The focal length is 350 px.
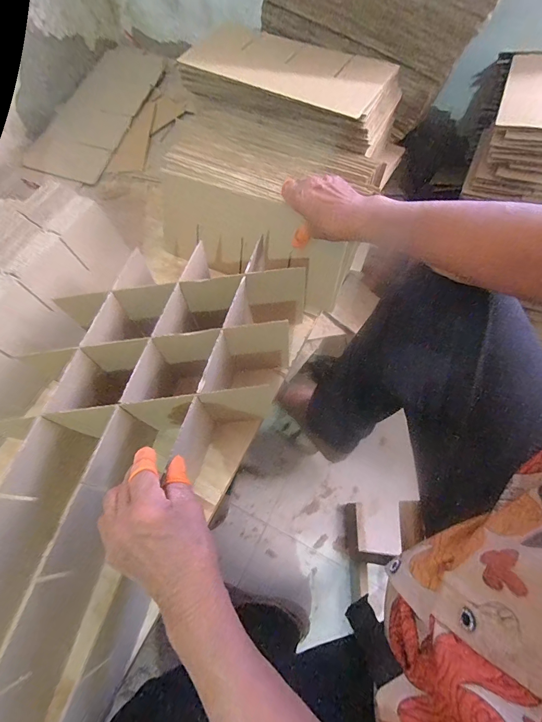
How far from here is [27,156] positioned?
28.60 inches

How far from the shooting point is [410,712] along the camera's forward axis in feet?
0.77

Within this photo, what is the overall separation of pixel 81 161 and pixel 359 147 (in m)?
0.56

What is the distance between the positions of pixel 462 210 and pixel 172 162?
0.43 metres

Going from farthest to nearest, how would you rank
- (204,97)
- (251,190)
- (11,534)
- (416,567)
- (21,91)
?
(21,91) → (204,97) → (251,190) → (11,534) → (416,567)

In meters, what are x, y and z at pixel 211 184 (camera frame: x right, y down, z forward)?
(-0.089, -0.263, 0.528)

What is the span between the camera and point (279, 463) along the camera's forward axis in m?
0.80

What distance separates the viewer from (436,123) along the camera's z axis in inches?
23.78

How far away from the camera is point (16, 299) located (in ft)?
1.52

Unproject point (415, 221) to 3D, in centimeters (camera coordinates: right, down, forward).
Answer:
(14.9, -14.5, 36.7)

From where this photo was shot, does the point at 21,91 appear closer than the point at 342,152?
No

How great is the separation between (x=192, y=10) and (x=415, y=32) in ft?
1.64

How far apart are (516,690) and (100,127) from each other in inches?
39.80

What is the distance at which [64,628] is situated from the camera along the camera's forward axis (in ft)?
1.20

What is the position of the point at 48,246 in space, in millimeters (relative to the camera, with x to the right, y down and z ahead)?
(-302, -156, 482)

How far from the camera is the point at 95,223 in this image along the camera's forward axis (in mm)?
513

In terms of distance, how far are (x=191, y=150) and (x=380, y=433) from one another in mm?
677

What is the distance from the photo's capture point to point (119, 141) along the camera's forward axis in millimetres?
744

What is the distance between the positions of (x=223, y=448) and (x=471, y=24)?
0.69 metres

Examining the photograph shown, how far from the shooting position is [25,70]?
0.69 metres

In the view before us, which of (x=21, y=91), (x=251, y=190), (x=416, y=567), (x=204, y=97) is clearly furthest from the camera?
(x=21, y=91)

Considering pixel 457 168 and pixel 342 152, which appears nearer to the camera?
pixel 342 152
